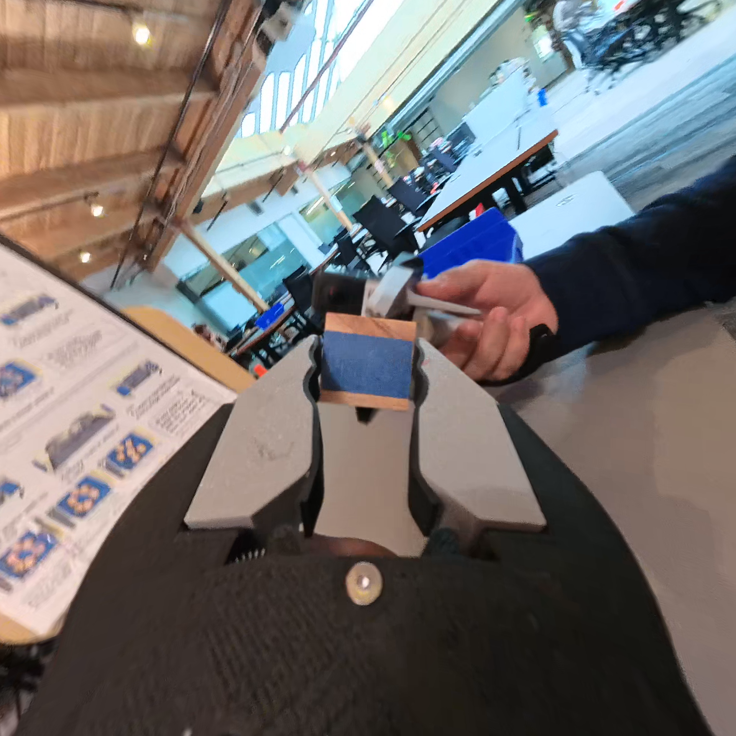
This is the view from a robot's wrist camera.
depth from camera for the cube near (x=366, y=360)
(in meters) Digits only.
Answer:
0.130
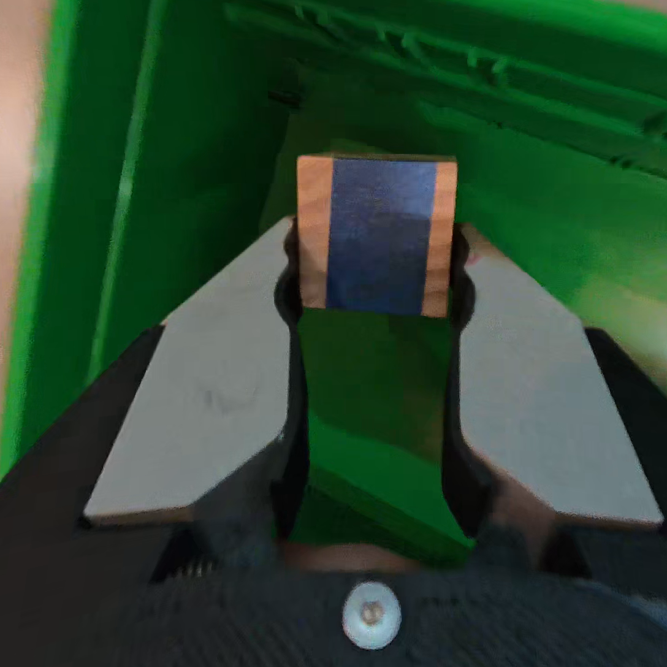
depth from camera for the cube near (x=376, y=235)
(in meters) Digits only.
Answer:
0.119
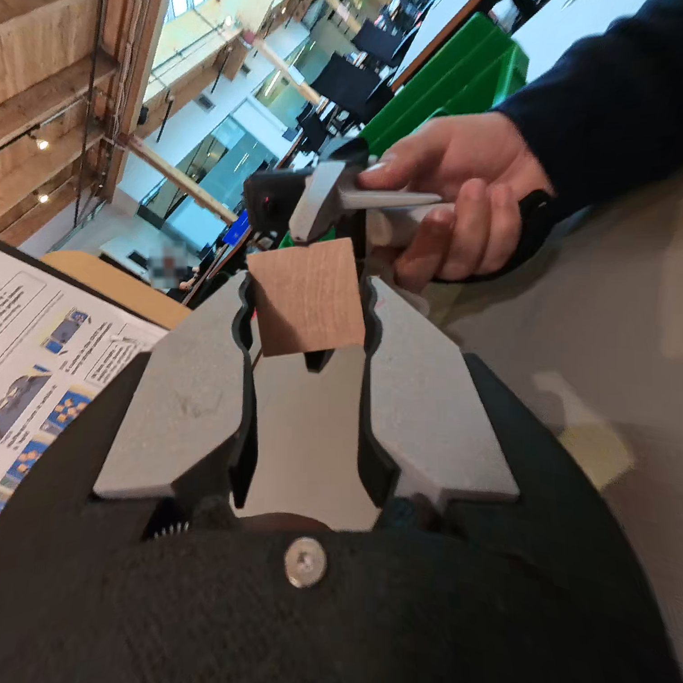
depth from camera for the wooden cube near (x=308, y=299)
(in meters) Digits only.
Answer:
0.130
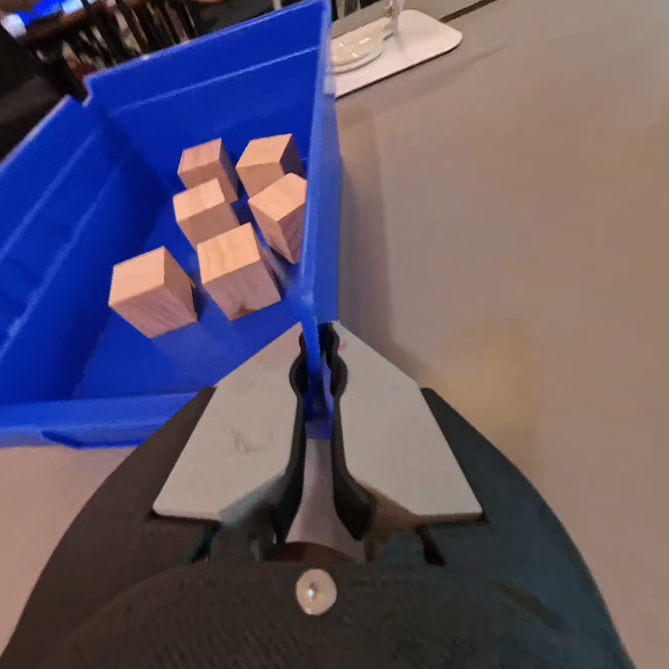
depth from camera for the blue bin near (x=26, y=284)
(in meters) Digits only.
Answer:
0.202
